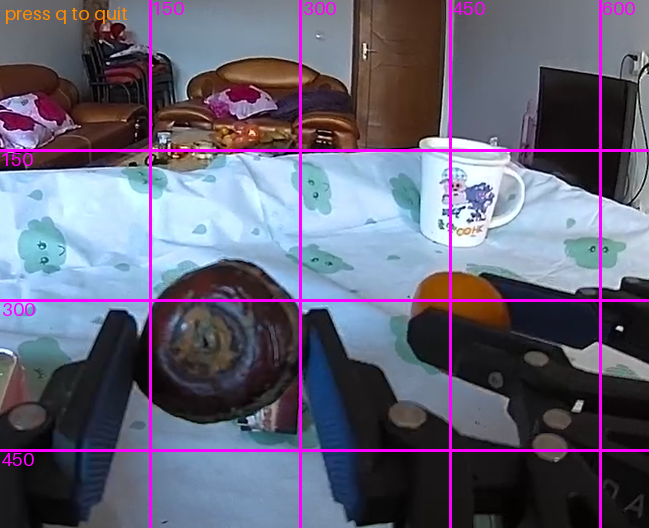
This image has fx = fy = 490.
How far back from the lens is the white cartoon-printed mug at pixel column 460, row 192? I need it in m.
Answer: approx. 0.47 meters
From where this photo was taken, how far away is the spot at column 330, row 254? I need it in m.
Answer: approx. 0.45 meters
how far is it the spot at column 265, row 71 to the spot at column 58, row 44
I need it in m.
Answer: approx. 1.87 meters
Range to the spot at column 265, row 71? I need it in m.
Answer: approx. 3.87 meters
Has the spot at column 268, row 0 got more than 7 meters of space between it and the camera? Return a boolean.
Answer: false
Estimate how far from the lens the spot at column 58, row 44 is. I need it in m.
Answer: approx. 3.50 meters
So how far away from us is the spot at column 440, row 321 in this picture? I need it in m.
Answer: approx. 0.15 meters
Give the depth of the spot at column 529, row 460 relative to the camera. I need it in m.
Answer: approx. 0.08 meters
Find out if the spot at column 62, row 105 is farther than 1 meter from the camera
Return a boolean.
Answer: true
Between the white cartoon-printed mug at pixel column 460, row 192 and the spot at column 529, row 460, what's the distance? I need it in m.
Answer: approx. 0.42 meters
